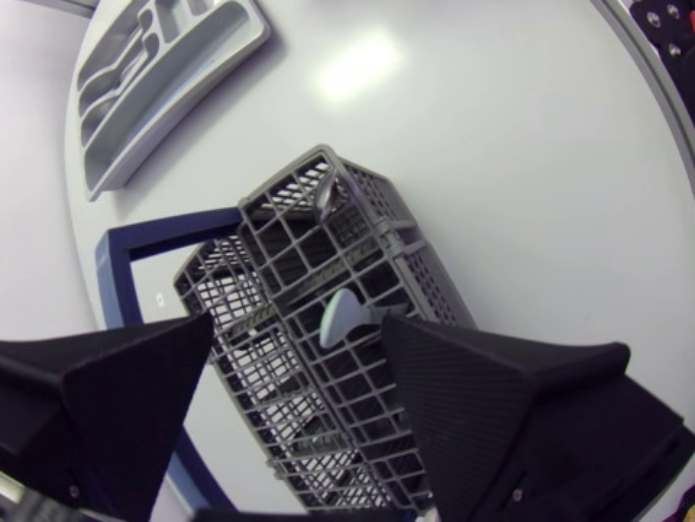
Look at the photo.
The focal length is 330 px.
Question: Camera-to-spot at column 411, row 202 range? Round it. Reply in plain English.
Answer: The spot at column 411, row 202 sits about 26 centimetres away.

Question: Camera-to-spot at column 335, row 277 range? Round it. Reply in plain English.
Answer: The spot at column 335, row 277 sits about 16 centimetres away.

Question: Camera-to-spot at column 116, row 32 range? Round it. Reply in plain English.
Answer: The spot at column 116, row 32 sits about 35 centimetres away.

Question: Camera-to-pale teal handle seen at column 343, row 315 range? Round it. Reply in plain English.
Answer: The pale teal handle seen at column 343, row 315 sits about 13 centimetres away.

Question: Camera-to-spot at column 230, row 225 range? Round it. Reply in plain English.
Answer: The spot at column 230, row 225 sits about 17 centimetres away.

